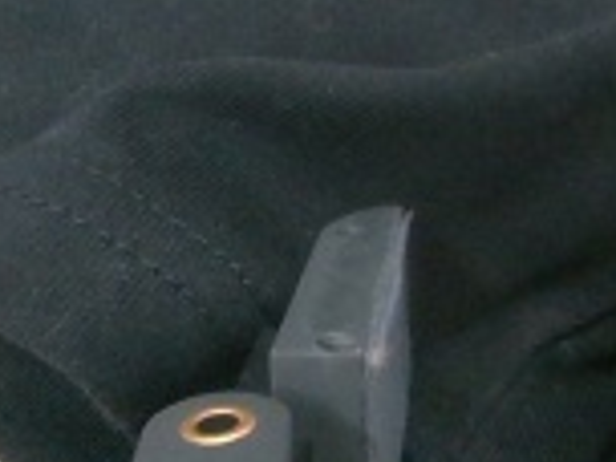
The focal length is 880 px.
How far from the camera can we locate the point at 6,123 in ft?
0.46

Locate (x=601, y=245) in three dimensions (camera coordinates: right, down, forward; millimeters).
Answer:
(39, 2, 112)

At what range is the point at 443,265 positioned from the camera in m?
0.11

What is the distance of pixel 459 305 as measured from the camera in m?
0.11

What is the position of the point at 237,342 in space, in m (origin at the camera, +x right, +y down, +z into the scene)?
(-0.008, 0.013, 0.103)

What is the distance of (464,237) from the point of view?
11.2 cm

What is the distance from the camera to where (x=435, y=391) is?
99 mm

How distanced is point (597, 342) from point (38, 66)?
9.7 centimetres

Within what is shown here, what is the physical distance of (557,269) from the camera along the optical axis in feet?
0.36

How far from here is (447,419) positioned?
96 mm

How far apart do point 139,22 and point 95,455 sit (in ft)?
0.26

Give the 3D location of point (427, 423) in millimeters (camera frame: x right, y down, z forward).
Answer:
(13, 21, 96)

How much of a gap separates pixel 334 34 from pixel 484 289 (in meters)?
0.06

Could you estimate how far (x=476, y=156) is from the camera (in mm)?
117

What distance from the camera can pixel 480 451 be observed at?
0.09 meters
